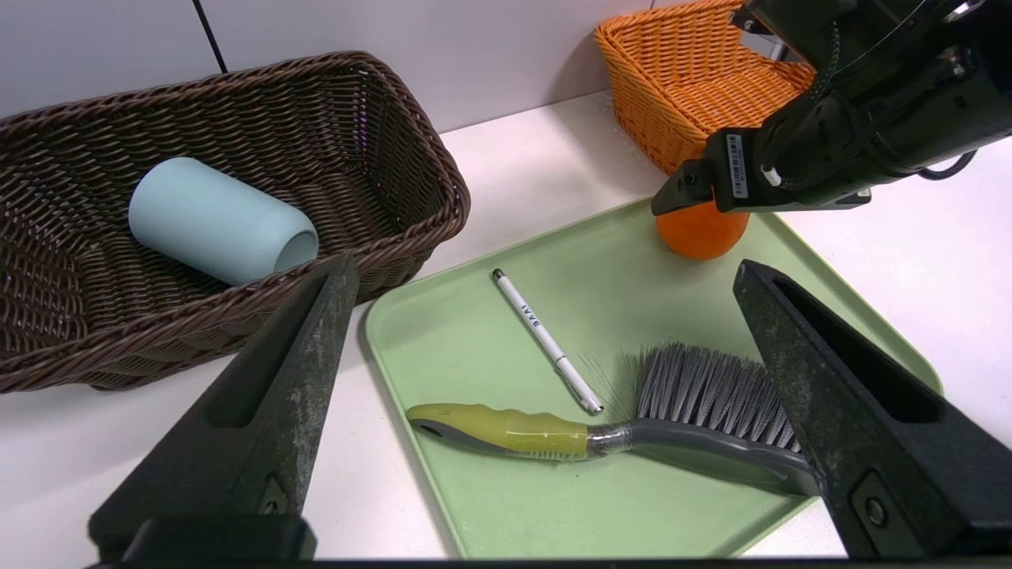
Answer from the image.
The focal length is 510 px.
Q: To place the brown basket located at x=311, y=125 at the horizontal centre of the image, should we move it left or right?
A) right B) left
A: A
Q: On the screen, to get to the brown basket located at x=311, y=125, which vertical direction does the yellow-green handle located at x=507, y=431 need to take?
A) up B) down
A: A
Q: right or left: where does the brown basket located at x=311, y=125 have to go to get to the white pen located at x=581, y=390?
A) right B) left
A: A
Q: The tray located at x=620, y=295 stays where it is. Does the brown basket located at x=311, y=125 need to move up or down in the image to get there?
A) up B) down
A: B
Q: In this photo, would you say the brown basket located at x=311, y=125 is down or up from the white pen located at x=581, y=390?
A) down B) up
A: B
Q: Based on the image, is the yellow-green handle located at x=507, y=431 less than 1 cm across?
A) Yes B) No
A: B
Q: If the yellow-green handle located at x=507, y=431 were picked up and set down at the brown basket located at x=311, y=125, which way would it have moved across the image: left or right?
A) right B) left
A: B
